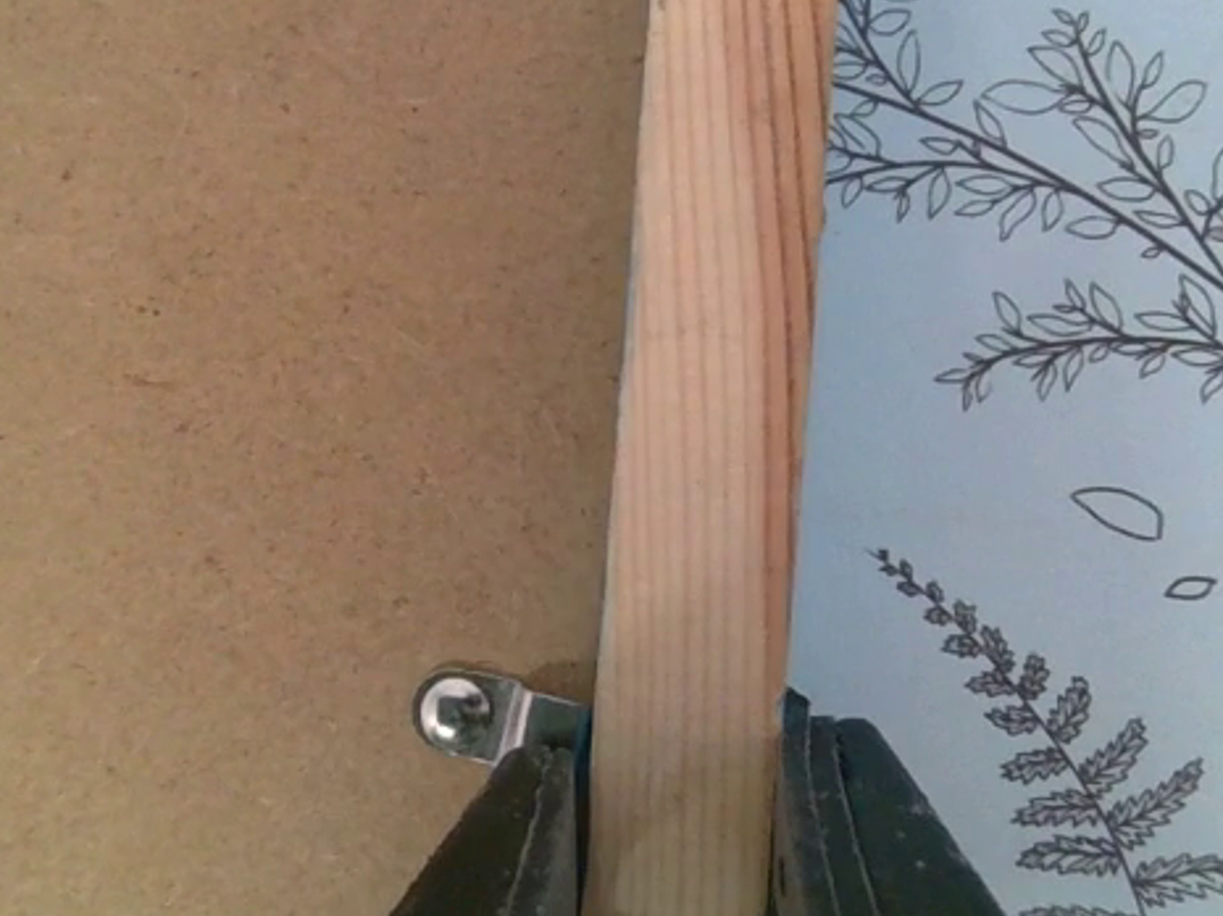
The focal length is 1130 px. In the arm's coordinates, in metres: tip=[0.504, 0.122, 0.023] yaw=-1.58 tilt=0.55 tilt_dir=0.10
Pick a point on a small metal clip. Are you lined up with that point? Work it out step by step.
Small metal clip: pixel (482, 717)
Where the gripper would land: (661, 812)
Error right in the picture ≈ -0.018 m
Error up in the picture ≈ 0.006 m
Picture right, in the arm's axes = (cos(yaw), sin(yaw)) = (cos(-1.58), sin(-1.58)) = (-0.009, -1.000)
Picture up, in the arm's axes = (-sin(yaw), cos(yaw)) = (1.000, -0.009)
Move = error right × picture right + error up × picture up = -0.018 × (-0.009, -1.000) + 0.006 × (1.000, -0.009) = (0.006, 0.018) m
Goal = tip + move = (0.504, 0.122) + (0.006, 0.018) = (0.510, 0.140) m
Length of the move = √(0.006² + 0.018²) = 0.019 m
Lined up (within 0.02 m)? 0.019 < 0.02, so yes
